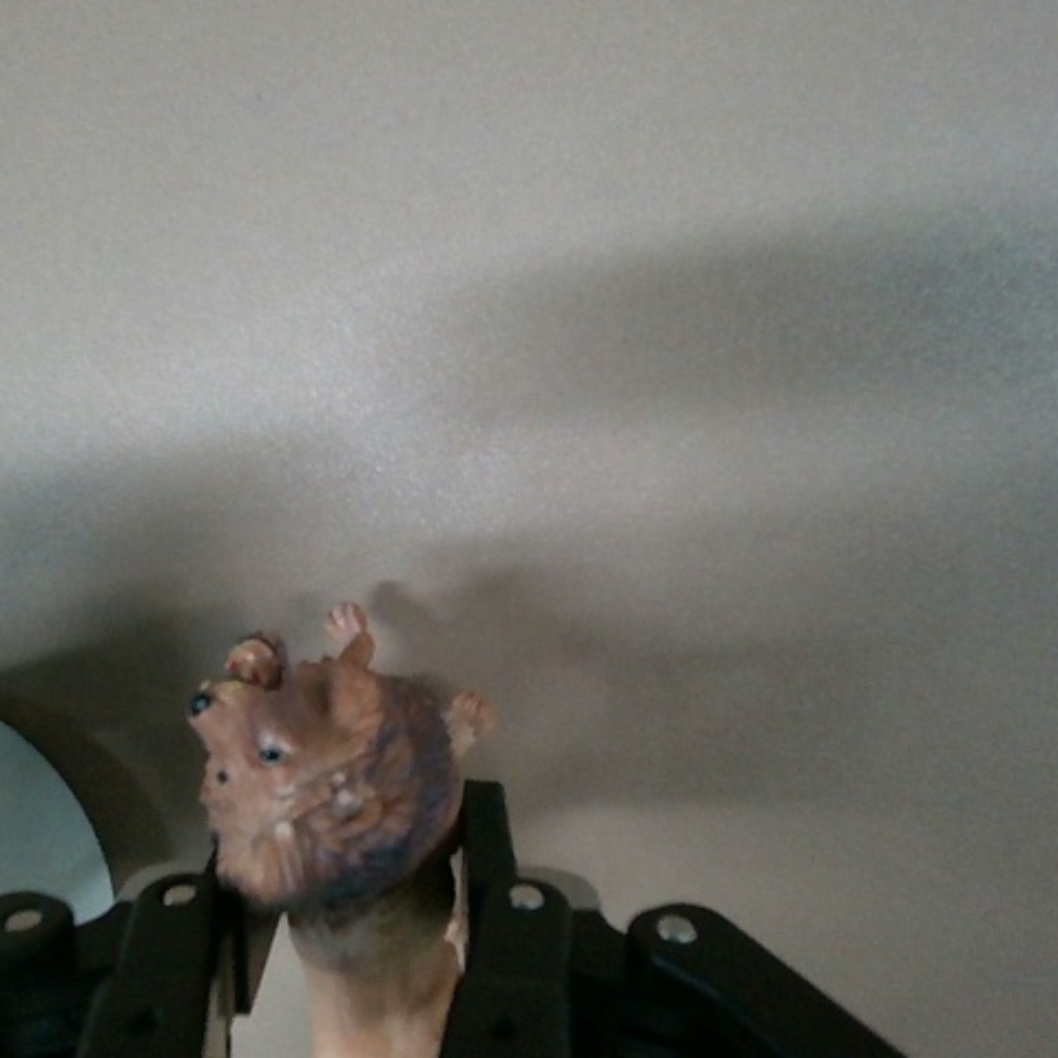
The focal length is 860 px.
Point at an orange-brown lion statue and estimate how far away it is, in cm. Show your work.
Position in the image: (330, 778)
Edge pixels: (211, 833), (450, 833)
Size in the image = 450 − 211 = 239 px
True size ≈ 3.3 cm
Distance from the camera = focal length × true size ÷ size in the image = 860 × 3.3 ÷ 239 = 11.9 cm
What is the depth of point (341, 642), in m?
0.174
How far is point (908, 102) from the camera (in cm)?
15.9
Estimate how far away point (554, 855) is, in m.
0.198
